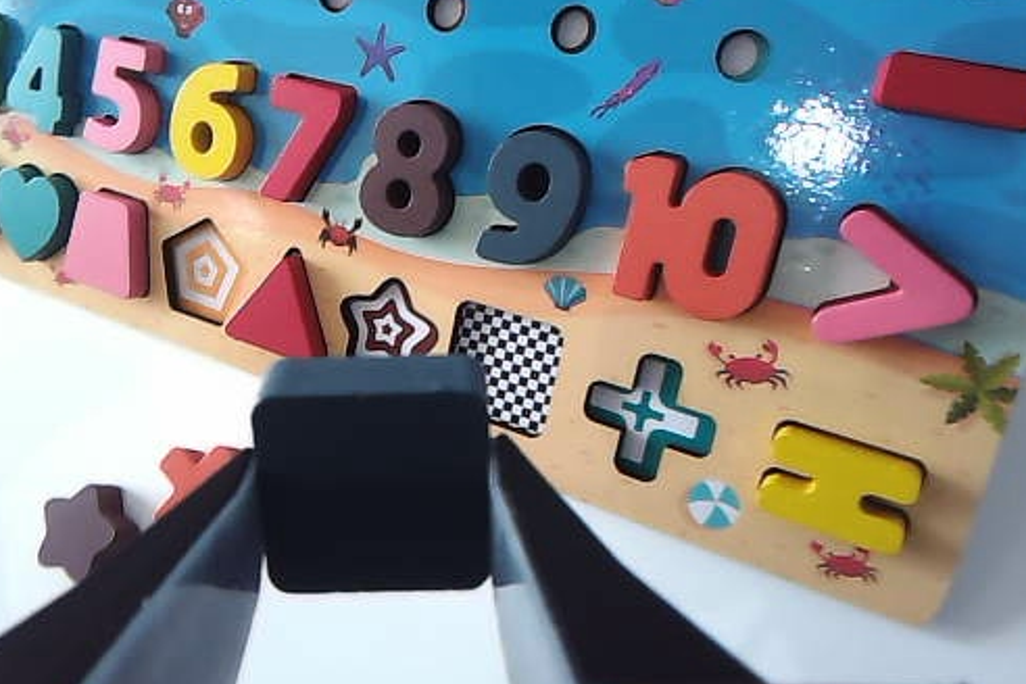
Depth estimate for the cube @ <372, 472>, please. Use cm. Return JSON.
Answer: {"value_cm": 11.3}
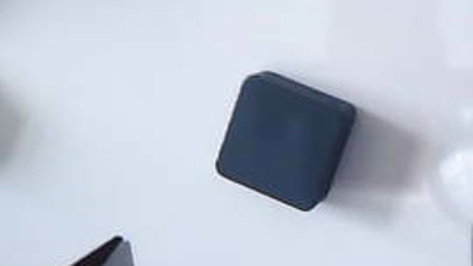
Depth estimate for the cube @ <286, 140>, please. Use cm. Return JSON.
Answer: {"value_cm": 22.4}
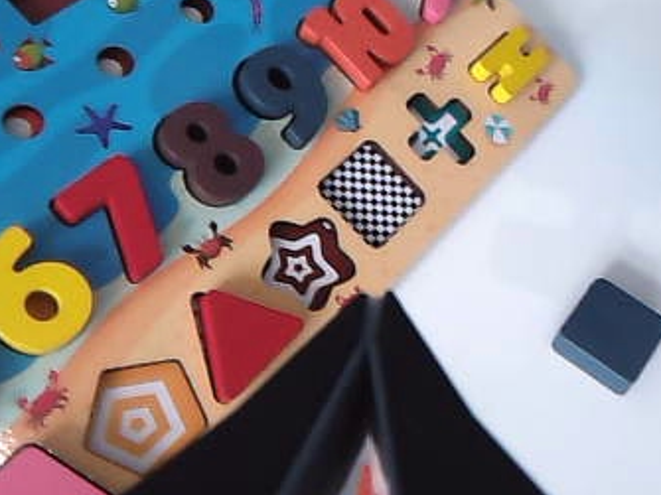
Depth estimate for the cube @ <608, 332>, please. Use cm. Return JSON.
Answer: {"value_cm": 33.9}
